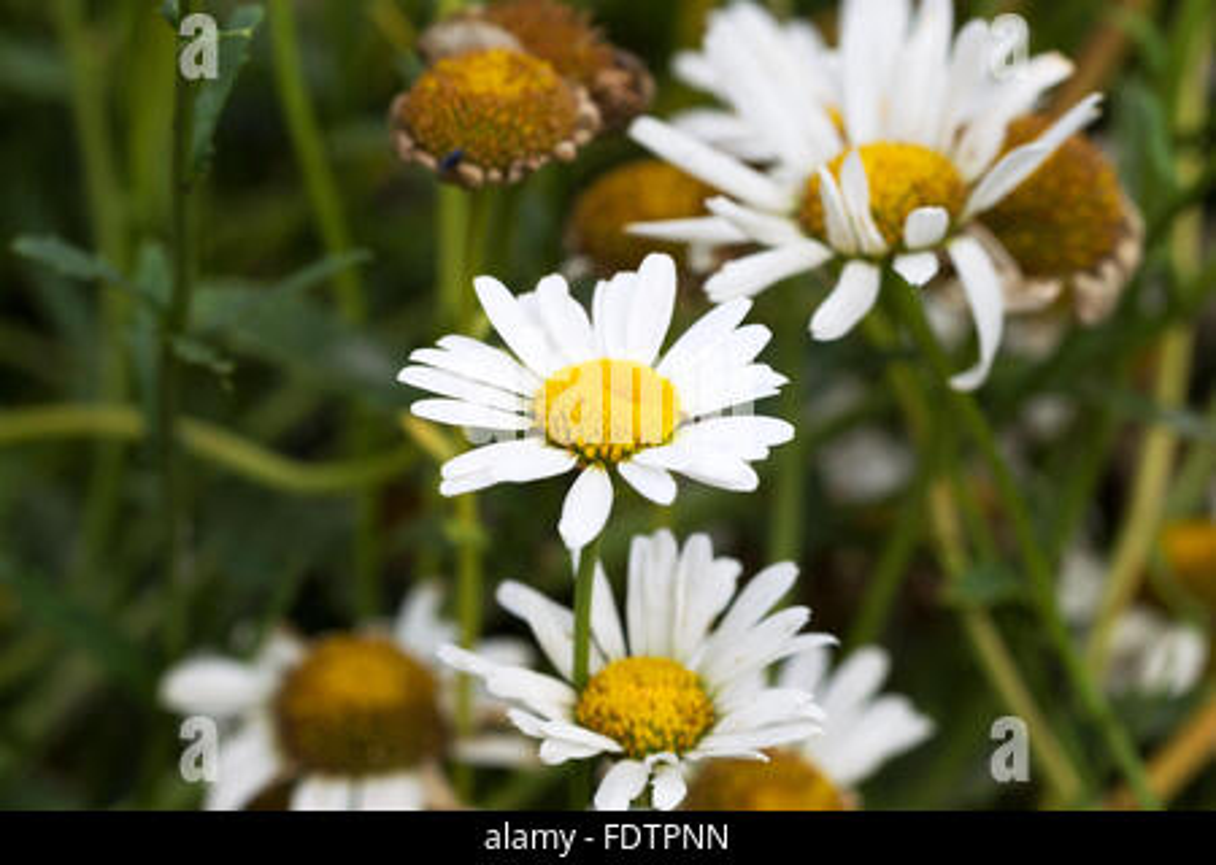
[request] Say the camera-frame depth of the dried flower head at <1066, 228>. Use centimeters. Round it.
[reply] Approximately 33 centimeters
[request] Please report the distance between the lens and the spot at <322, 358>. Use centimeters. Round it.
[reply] Approximately 36 centimeters
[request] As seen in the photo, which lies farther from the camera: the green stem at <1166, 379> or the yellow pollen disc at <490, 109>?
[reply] The green stem
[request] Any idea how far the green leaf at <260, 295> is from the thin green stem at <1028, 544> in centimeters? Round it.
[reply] Approximately 10 centimeters
